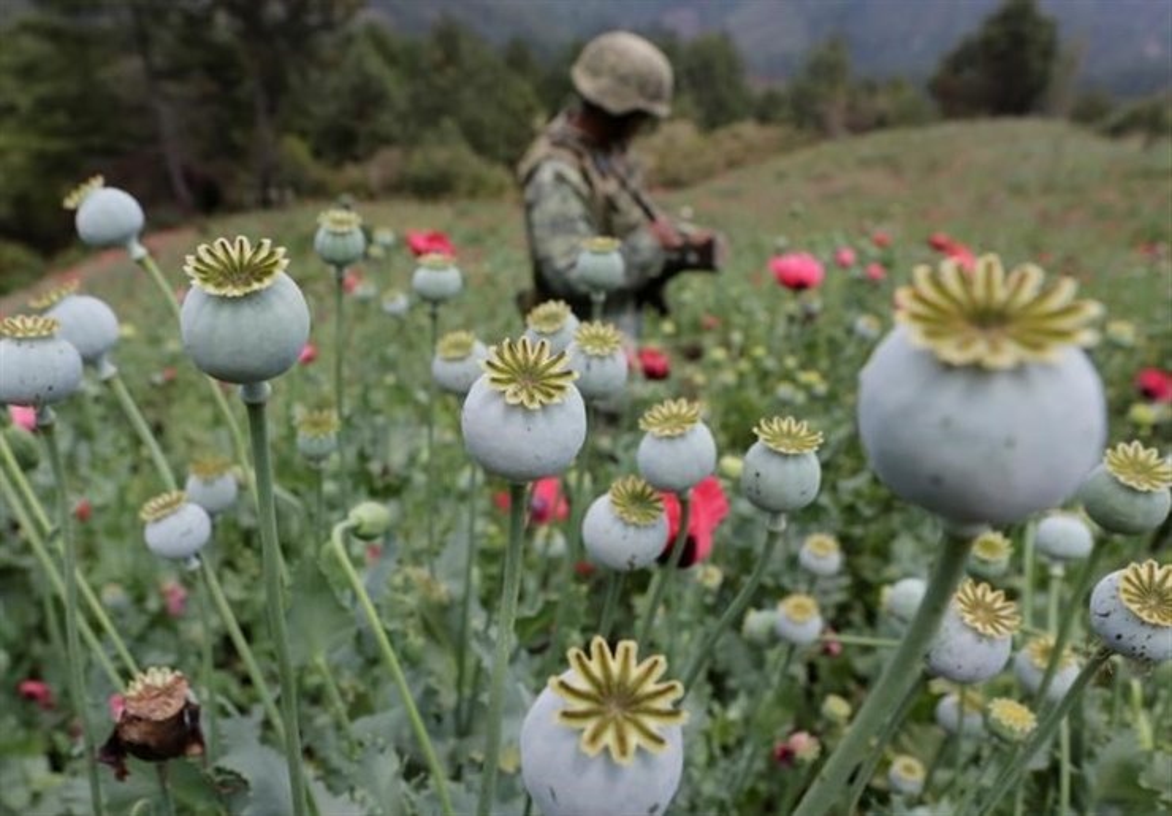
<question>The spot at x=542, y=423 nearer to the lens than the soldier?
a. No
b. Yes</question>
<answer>b</answer>
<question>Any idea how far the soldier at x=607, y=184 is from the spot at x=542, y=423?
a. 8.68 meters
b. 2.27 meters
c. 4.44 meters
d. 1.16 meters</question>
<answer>b</answer>
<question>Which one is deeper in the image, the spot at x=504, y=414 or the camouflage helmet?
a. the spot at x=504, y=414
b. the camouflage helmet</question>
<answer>b</answer>
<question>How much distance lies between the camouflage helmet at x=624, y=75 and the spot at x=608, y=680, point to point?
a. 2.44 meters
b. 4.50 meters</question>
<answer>a</answer>
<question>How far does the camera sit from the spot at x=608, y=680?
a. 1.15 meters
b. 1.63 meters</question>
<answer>b</answer>
